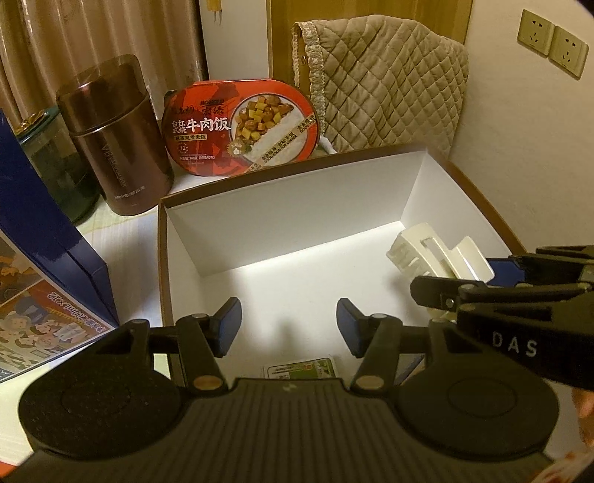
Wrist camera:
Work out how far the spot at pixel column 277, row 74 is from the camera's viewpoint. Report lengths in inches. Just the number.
15.7
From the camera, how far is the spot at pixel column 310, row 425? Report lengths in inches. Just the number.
1.8
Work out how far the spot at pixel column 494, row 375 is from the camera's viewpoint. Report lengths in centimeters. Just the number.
5.0
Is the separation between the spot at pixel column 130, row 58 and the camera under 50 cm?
yes
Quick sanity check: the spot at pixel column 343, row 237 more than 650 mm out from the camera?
no
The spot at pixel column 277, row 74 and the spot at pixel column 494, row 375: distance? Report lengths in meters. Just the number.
0.466
